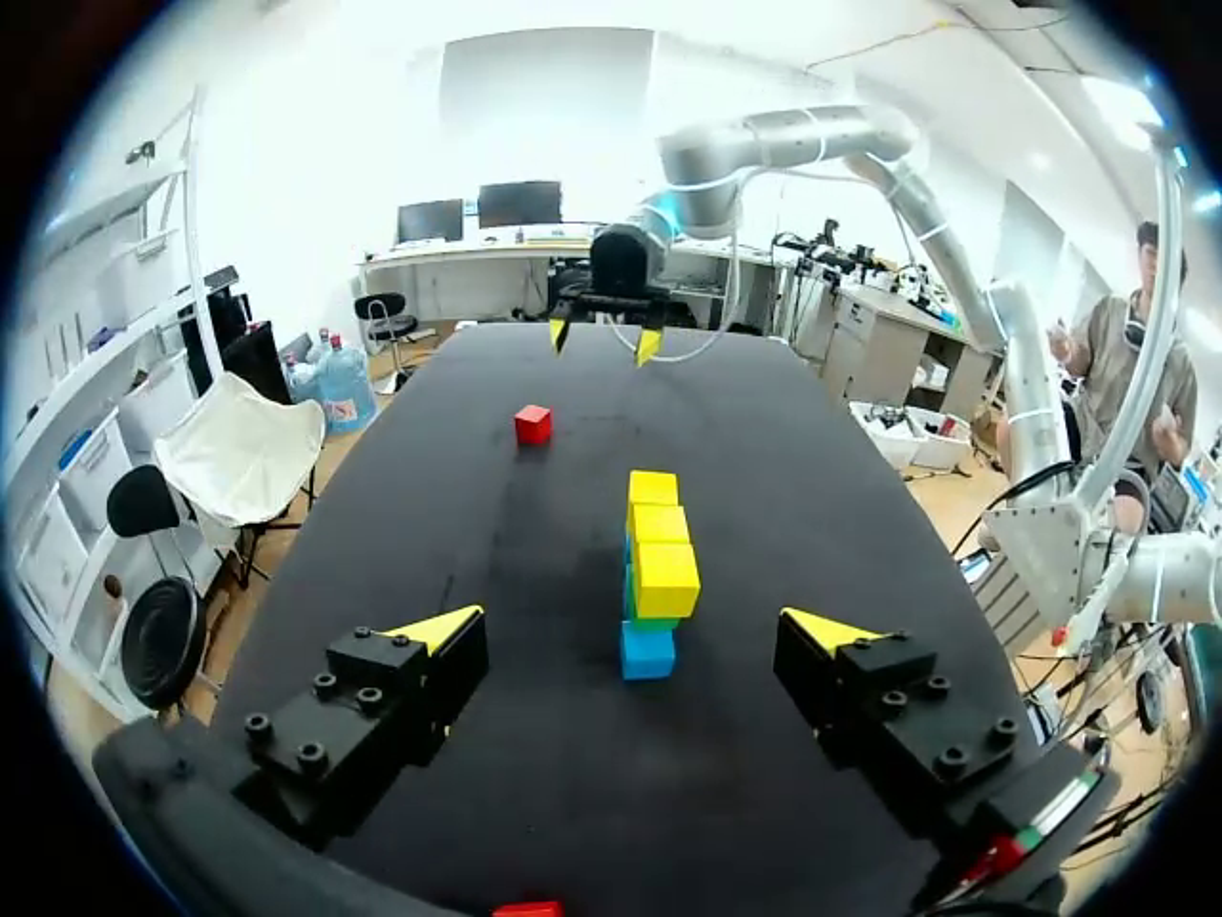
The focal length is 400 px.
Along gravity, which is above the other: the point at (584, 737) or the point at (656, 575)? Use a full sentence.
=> Of the point at (584, 737) and the point at (656, 575), the point at (656, 575) is higher.
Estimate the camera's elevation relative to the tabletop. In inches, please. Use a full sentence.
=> The camera is 10.1 inches above the tabletop.
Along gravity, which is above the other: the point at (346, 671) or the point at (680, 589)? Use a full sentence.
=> The one that's higher is the point at (346, 671).
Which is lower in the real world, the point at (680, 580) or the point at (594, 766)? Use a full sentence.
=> The one that's lower is the point at (594, 766).
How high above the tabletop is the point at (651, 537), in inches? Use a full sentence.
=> Measured up from the tabletop, the point at (651, 537) is at 3.5 inches.
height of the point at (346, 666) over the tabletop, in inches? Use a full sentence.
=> Relative to the tabletop, the height of the point at (346, 666) is 7.2 inches.
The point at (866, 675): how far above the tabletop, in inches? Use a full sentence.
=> Relative to the tabletop, the height of the point at (866, 675) is 7.6 inches.
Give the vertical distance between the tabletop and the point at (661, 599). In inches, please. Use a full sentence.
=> Relative to the tabletop, the height of the point at (661, 599) is 3.1 inches.
